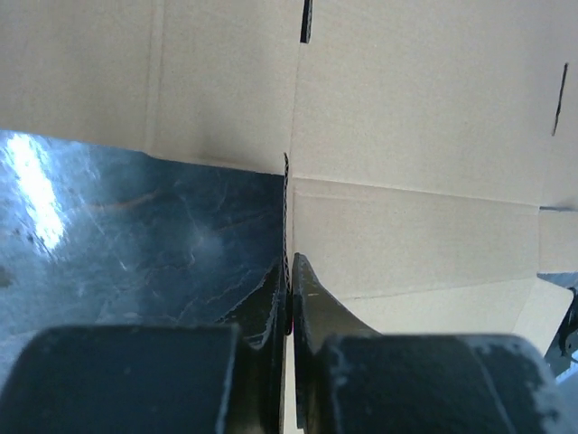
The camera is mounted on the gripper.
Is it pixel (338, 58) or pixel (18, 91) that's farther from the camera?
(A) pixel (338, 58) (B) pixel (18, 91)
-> A
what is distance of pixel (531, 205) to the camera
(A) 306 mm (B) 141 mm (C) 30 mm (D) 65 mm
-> A
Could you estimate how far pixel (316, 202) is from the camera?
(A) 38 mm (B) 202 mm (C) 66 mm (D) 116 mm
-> B
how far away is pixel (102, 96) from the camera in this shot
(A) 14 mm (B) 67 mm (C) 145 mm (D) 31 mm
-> C
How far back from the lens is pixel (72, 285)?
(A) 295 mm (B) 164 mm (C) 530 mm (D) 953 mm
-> B
